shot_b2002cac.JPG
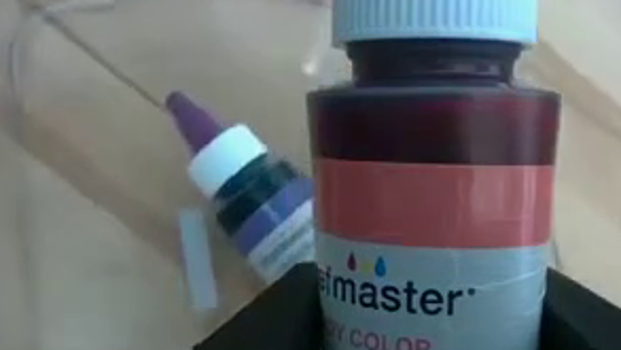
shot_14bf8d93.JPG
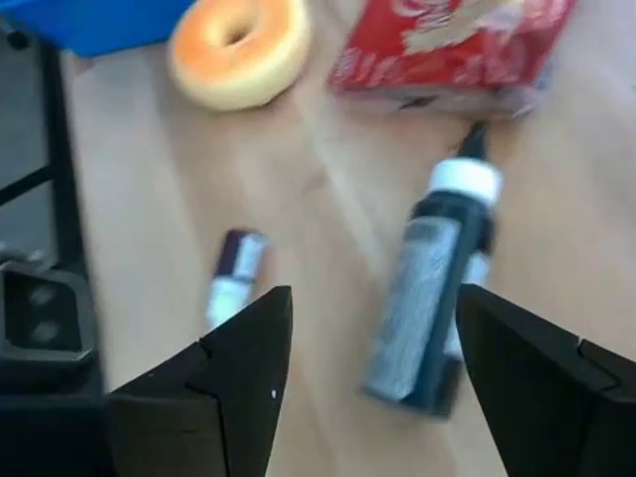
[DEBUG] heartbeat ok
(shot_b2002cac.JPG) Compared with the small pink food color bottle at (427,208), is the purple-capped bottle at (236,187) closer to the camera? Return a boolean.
False
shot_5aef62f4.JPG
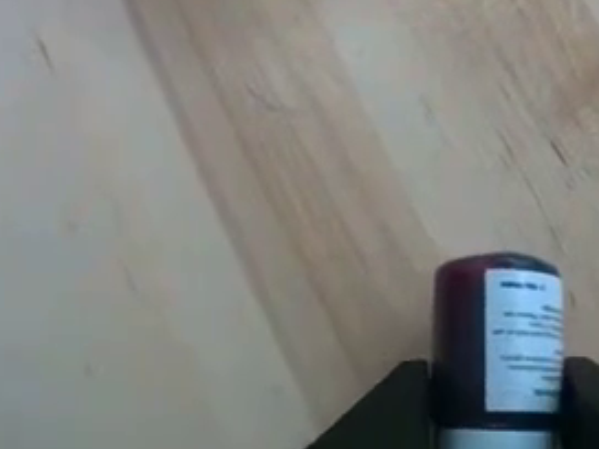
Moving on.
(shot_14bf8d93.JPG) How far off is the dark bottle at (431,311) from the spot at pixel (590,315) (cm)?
Around 7.0 centimeters.
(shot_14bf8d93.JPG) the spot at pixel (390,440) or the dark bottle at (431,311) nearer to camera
The dark bottle at (431,311).
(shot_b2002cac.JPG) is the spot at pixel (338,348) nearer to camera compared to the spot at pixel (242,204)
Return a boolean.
True
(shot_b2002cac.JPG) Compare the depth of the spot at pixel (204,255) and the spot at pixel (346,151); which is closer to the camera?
The spot at pixel (346,151).
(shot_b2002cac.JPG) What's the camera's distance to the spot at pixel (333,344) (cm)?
Around 9.2 centimeters.
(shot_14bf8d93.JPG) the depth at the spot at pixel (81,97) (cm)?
Around 29.9 centimeters.
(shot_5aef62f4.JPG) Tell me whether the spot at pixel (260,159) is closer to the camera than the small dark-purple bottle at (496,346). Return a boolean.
False
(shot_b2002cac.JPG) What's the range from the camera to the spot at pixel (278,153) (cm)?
Around 29.1 centimeters.
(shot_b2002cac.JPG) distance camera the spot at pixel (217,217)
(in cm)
Around 25.5 centimeters.
